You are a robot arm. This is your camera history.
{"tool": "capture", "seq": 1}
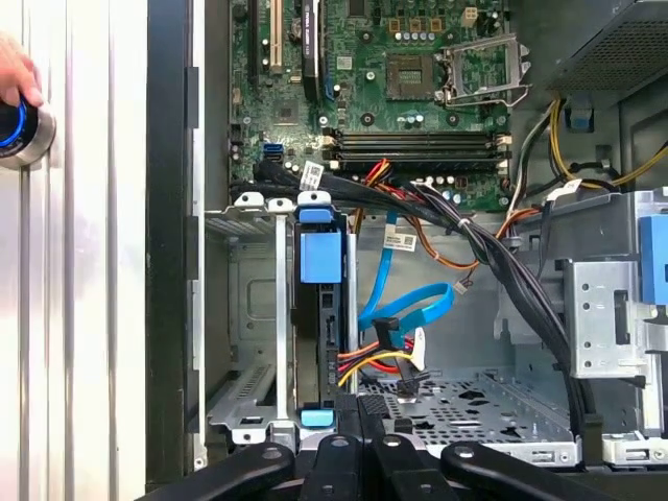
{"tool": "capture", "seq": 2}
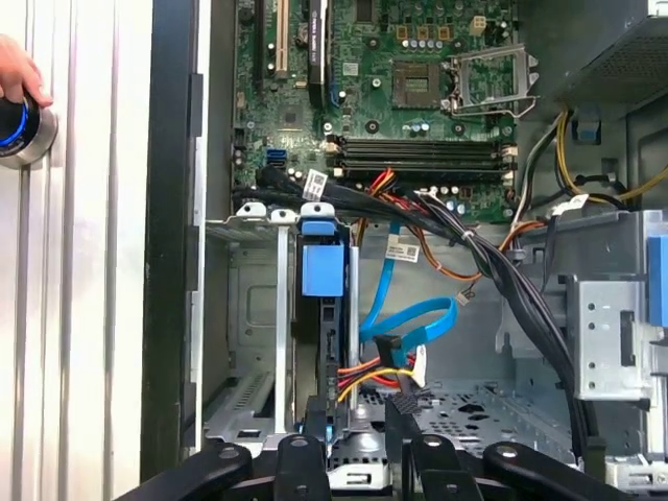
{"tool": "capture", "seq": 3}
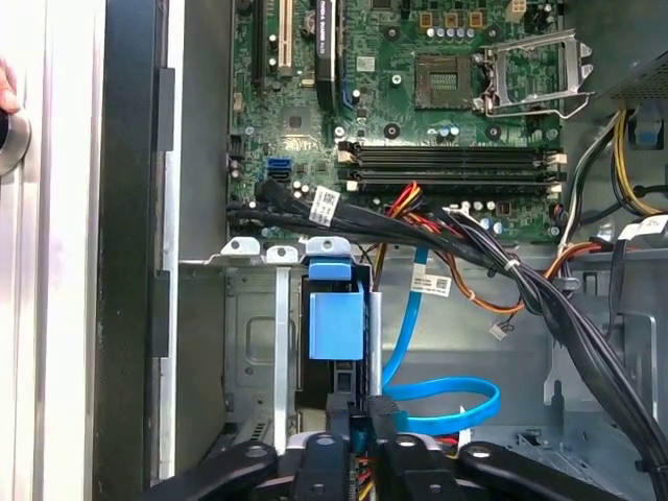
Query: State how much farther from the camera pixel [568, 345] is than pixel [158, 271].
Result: 2.4 in
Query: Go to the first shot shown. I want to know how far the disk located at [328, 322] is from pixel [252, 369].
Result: 6.0 in
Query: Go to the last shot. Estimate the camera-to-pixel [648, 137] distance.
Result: 12.3 in
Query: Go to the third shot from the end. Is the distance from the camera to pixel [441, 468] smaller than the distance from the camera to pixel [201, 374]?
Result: yes
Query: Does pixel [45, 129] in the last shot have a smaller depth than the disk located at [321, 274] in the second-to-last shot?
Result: no
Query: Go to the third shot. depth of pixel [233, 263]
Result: 7.3 in
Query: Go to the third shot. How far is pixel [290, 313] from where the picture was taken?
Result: 6.7 in
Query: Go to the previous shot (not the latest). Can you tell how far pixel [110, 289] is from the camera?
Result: 14.6 in
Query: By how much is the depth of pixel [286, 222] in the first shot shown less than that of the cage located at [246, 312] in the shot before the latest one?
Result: 5.6 in
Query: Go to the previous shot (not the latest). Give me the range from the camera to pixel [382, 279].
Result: 12.4 in
